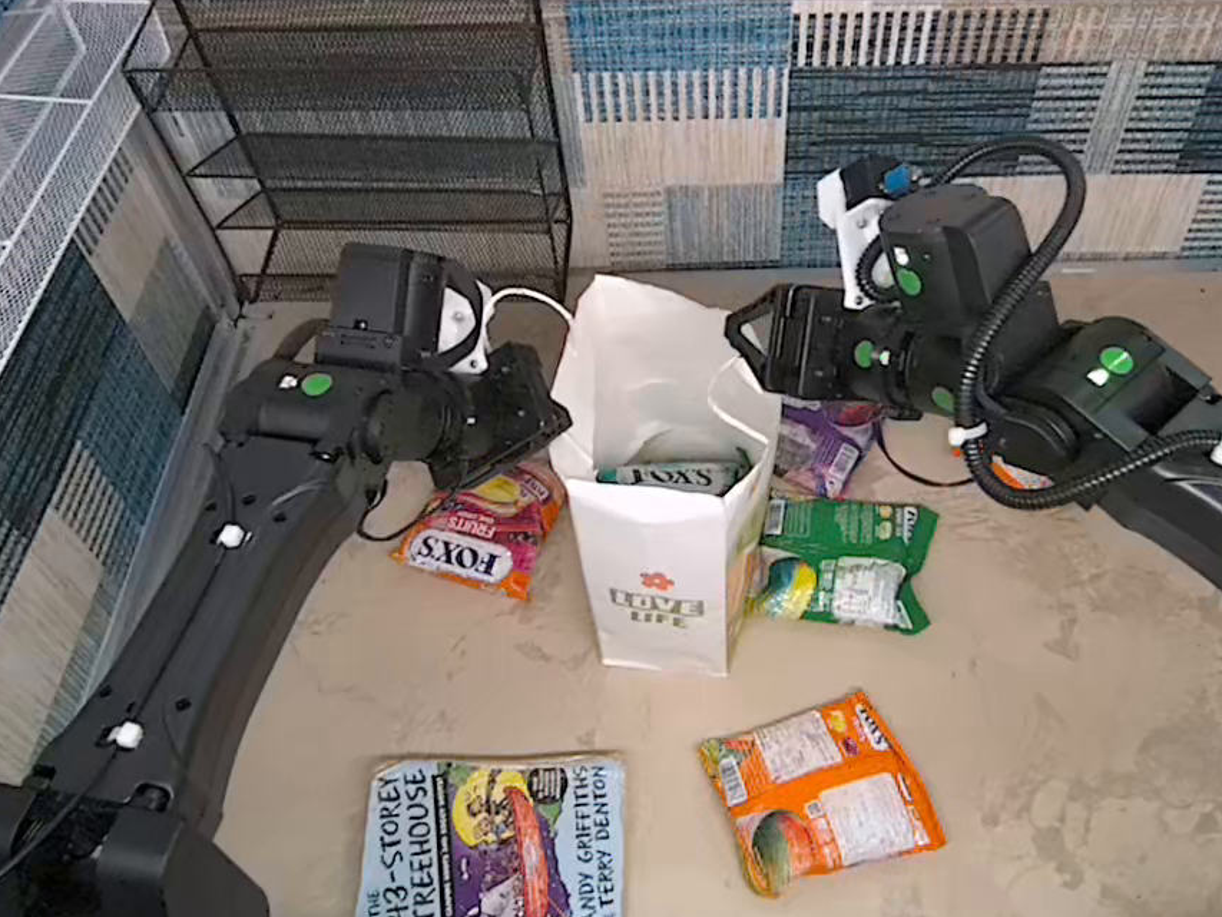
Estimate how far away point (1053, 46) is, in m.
1.077
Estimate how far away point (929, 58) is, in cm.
108.7
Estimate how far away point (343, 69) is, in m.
1.059
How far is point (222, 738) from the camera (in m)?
0.457
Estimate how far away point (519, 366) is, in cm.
70.5
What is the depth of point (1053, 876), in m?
0.830
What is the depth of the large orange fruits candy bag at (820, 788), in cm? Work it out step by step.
Opposite edges: (793, 707), (847, 870)
True size ≈ 13.0 cm
Size in the image = √((847 − 793)² + (870 − 707)²) = 172 px
Focal length ≈ 1090 px
Depth = focal length × true size ÷ size in the image = 1090 × 13.0 ÷ 172 = 82.4 cm
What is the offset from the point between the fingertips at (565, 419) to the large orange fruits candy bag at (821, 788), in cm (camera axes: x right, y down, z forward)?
19.4, 28.7, 3.5
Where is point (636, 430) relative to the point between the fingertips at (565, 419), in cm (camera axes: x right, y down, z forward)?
3.9, 1.8, 21.3
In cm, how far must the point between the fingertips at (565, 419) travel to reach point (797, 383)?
23.8
